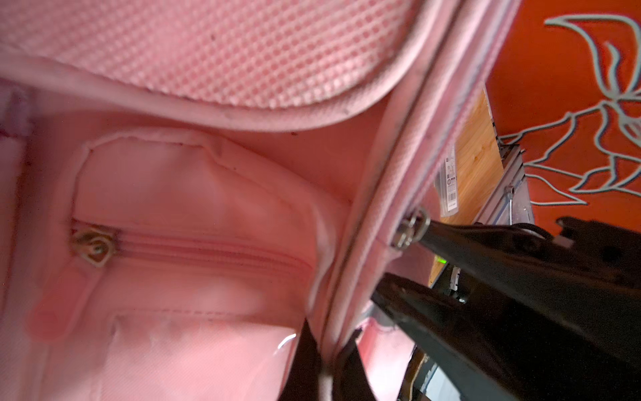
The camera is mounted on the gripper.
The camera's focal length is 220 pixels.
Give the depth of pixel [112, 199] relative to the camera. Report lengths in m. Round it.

Roughly 0.08 m from the viewpoint.

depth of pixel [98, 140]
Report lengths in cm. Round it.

About 7 cm from the camera.

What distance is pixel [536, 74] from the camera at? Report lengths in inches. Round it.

The camera is 16 in from pixel [536, 74].

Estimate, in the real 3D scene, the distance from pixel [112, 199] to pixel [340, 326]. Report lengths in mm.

I get 86 mm.

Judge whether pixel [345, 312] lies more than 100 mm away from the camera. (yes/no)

no

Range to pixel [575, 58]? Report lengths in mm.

About 358 mm from the camera.

